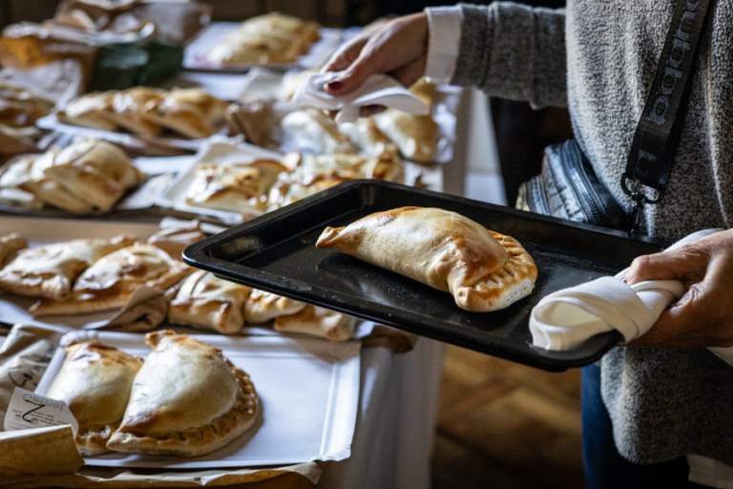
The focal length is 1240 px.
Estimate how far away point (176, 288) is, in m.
1.315
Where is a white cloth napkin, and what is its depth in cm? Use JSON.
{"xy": [359, 96], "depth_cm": 133.0}
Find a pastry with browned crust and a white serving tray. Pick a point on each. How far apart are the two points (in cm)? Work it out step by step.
Pastry with browned crust: at (185, 401), depth ≈ 108.6 cm
White serving tray: at (284, 397), depth ≈ 114.9 cm
Difference across the image ≈ 8.3 cm
Depth difference = 114.9 - 108.6 = 6.3 cm
Distance = √(difference across the image² + depth difference²) = √(8.3² + 6.3²) = 10.4 cm
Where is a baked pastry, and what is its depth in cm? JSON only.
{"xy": [440, 255], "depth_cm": 103.1}
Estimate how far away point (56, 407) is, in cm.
106.0
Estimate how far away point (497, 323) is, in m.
0.974
